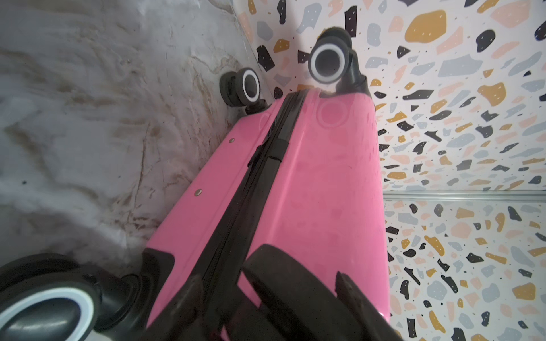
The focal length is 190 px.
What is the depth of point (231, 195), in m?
0.19
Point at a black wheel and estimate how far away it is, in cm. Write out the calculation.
Location: (328, 58)
Edge pixels: (310, 54), (348, 64)
Size in the image = √((348 - 310)² + (64 - 54)²) = 39 px
True size ≈ 4.8 cm
Distance from the camera = focal length · true size / size in the image = 190 · 4.8 / 39 = 23.4 cm
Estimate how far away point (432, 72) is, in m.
0.40
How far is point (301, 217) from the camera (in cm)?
15.0
